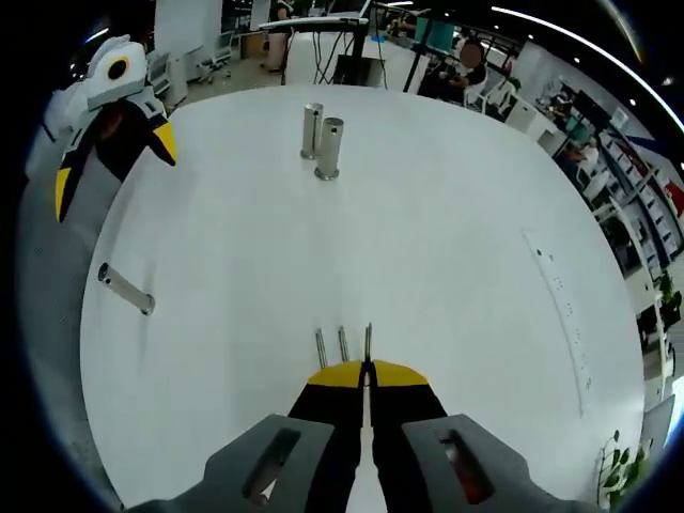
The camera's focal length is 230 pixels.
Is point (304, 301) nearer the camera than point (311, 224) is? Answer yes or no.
yes
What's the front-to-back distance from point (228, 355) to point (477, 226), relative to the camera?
105 mm
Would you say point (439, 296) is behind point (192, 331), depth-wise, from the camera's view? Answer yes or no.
yes
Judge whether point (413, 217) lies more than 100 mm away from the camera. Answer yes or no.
yes
